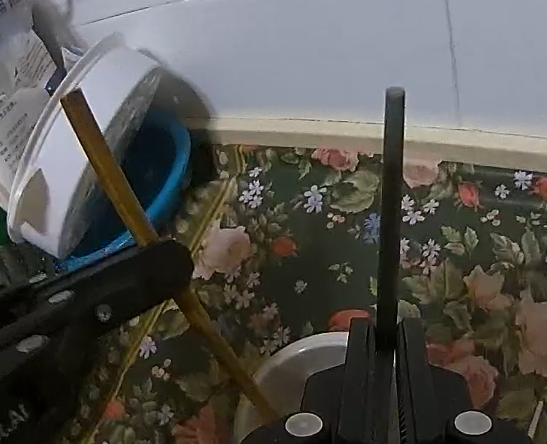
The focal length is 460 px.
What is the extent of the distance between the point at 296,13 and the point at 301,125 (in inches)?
4.29

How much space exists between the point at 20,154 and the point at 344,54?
26.5 cm

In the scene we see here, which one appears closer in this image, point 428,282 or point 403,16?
point 403,16

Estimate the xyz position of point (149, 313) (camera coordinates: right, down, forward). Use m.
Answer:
(-0.108, 0.076, 0.383)

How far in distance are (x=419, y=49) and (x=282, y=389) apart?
230mm

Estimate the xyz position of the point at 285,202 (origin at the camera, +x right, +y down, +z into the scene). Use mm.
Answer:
(10, -16, 400)

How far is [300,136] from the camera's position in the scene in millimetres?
393

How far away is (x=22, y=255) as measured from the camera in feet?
1.296

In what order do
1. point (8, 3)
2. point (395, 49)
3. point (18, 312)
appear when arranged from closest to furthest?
point (18, 312), point (395, 49), point (8, 3)

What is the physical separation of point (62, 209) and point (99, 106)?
0.248ft

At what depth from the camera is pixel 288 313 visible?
1.091 ft

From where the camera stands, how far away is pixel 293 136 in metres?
0.397

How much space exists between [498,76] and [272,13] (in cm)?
16.7

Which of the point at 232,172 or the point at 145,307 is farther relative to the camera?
the point at 232,172

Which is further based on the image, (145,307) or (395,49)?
(395,49)

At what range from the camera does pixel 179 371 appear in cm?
33.5

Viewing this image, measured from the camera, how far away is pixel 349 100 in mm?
353

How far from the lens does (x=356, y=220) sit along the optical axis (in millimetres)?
360

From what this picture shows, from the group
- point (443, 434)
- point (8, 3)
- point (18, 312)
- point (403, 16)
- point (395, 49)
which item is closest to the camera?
point (443, 434)

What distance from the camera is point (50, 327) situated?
104 mm

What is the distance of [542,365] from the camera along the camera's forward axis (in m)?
0.239

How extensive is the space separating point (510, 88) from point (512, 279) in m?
0.132

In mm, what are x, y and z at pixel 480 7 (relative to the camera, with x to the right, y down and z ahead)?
(119, -132, 238)
